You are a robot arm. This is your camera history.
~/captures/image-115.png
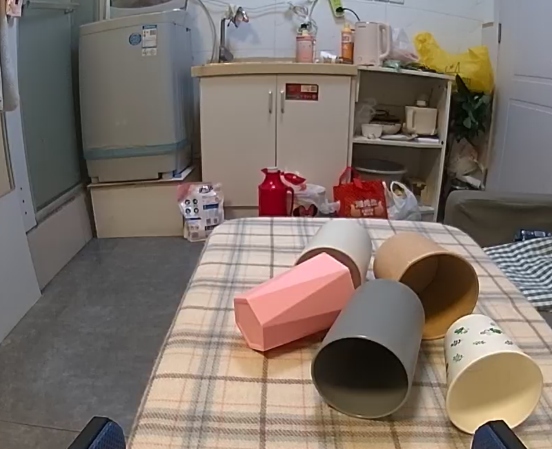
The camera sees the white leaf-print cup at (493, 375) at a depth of 247 millimetres.
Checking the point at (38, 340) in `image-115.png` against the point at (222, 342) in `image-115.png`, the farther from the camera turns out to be the point at (38, 340) in `image-115.png`.
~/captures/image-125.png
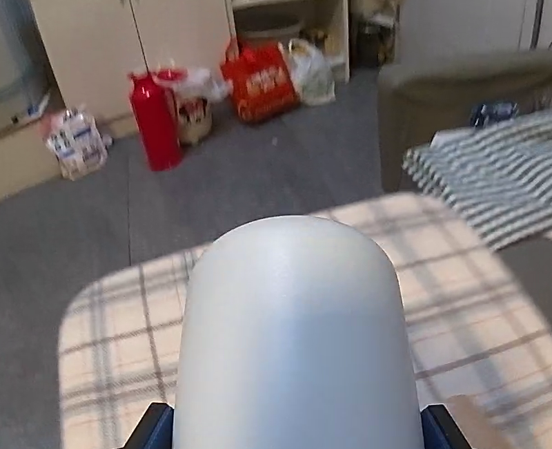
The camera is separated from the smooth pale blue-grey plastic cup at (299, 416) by 79 millimetres.
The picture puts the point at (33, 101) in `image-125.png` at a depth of 1376 millimetres.
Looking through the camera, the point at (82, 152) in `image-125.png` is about 1480 millimetres away.
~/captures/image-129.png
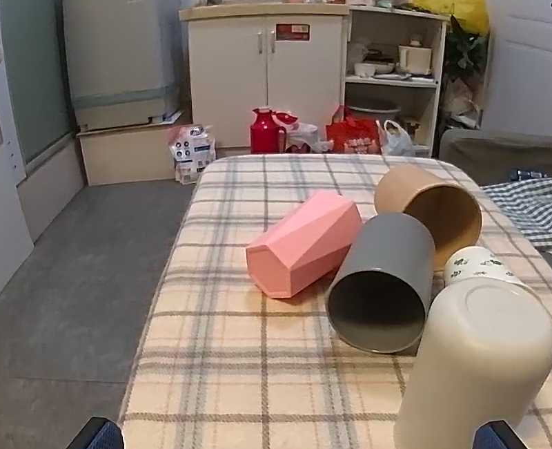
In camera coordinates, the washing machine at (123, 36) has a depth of 1670 millimetres.
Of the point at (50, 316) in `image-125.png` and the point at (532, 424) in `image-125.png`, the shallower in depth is the point at (532, 424) in `image-125.png`.
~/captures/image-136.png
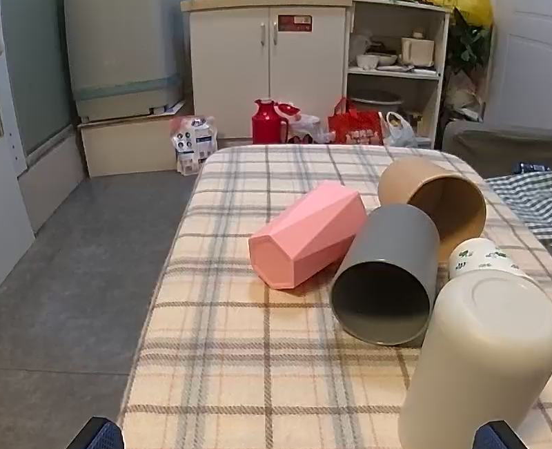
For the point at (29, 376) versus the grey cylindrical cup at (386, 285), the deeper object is the point at (29, 376).
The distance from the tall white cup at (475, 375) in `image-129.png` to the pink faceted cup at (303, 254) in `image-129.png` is 184 millimetres.
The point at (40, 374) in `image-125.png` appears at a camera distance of 890 millimetres.
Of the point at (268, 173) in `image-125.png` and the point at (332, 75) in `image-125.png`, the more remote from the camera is the point at (332, 75) in `image-125.png`.
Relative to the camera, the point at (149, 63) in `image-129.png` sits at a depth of 1740 millimetres.
